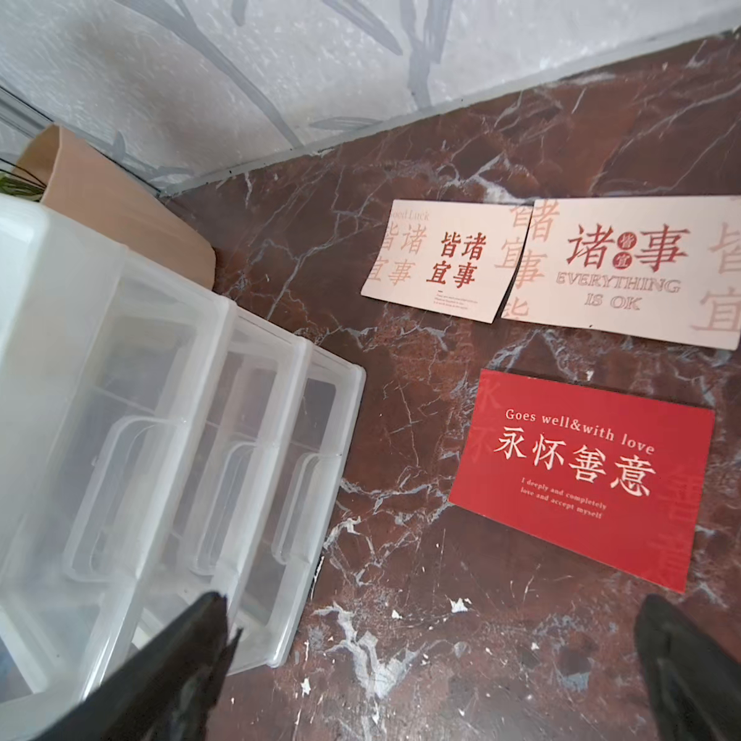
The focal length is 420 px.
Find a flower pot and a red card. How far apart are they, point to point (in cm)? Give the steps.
Flower pot: at (92, 191), depth ~ 41.4 cm
Red card: at (583, 464), depth ~ 26.3 cm
Gap in the image plane ~ 48.4 cm
Depth gap = 41.4 - 26.3 = 15.1 cm
Total distance = sqrt(gap in the image plane**2 + depth gap**2) = sqrt(48.4**2 + 15.1**2) = 50.7 cm
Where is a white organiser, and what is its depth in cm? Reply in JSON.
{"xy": [154, 500], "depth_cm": 25.2}
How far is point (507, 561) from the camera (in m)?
0.269
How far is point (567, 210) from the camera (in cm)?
31.0
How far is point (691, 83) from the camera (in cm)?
29.4
